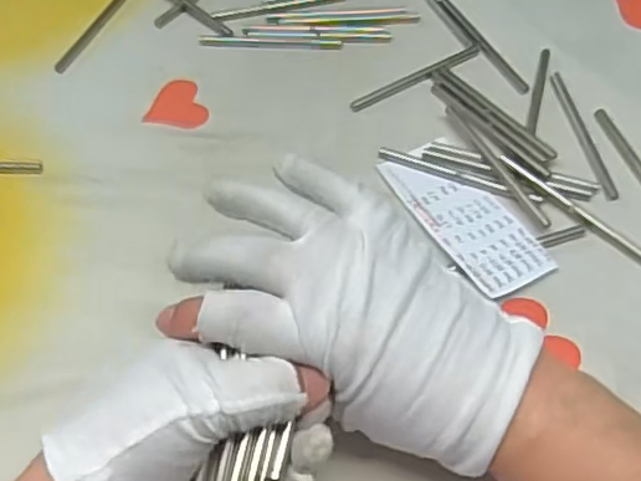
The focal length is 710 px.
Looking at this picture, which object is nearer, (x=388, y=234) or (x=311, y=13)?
(x=388, y=234)

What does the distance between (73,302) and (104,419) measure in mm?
120

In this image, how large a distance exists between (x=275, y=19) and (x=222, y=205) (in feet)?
0.69

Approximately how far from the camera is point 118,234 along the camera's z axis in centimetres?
37.9

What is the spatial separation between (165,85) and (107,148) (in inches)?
2.28

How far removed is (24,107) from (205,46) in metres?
0.12

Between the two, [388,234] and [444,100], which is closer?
[388,234]

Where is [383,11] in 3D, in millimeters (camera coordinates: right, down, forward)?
(41, -152, 468)

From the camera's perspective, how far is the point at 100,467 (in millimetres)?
247

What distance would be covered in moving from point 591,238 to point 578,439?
151mm

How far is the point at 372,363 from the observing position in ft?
0.86

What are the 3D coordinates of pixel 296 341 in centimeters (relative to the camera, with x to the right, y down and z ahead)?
(-0.9, 3.7, 26.3)

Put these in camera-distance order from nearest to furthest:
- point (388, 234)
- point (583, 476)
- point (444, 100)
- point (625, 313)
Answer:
point (583, 476) < point (388, 234) < point (625, 313) < point (444, 100)

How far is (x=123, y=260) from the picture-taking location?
0.37m

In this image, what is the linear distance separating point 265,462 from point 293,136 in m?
0.21

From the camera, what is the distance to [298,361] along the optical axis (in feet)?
0.87

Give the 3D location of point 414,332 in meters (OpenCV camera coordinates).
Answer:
(0.034, 0.034, 0.266)

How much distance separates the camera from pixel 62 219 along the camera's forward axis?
38.5cm

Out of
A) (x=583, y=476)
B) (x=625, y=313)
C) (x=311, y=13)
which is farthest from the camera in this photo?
(x=311, y=13)

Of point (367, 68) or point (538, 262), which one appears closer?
point (538, 262)

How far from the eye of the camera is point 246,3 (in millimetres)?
473

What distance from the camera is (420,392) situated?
0.26 m

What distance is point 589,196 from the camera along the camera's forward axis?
0.39 meters
